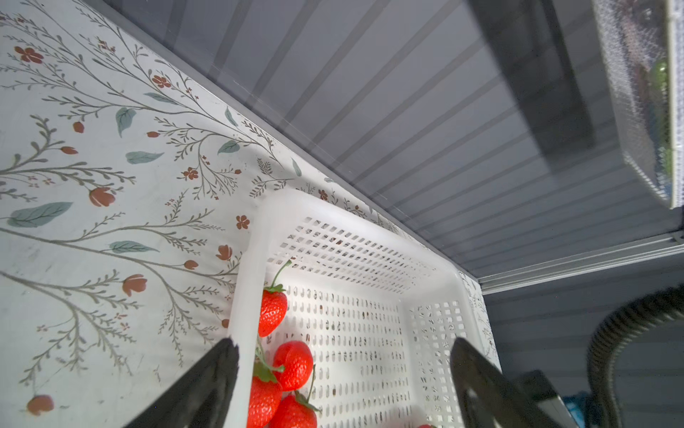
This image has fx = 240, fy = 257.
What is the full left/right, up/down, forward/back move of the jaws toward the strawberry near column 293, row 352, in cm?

left: 4.6 / down: 12.3 / forward: 8.4

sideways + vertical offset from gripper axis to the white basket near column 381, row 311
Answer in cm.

right: 6.2 / down: 20.9

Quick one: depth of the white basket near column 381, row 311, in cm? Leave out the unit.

37.6

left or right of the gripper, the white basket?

right

